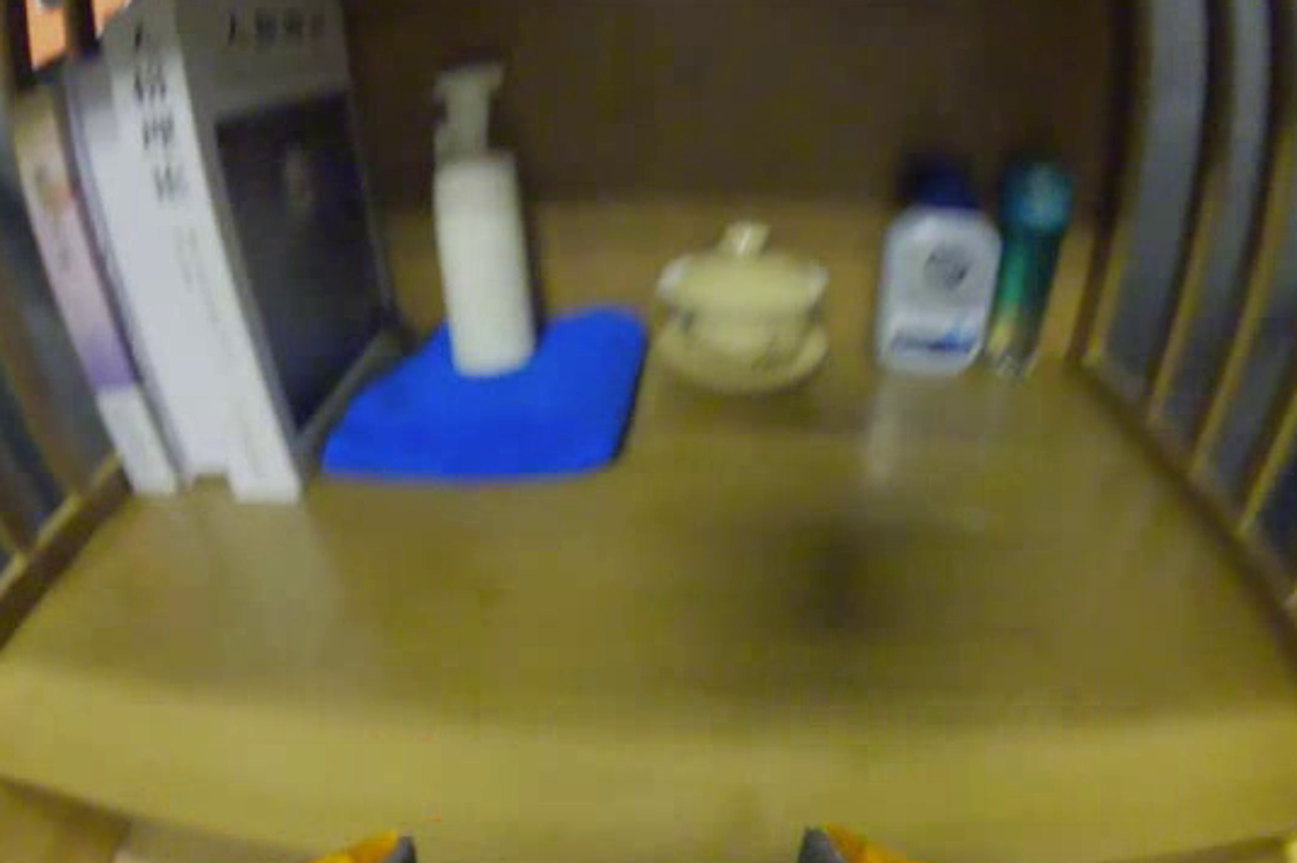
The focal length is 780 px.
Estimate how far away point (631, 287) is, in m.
0.432
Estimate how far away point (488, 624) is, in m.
0.265
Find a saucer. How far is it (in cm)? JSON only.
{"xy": [747, 372], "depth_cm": 38.2}
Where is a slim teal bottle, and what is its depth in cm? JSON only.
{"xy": [1029, 265], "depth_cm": 36.8}
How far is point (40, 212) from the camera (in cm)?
24.2
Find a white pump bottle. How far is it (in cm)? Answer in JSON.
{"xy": [481, 229], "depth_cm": 36.8}
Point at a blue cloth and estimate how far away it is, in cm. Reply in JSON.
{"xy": [495, 406], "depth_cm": 36.5}
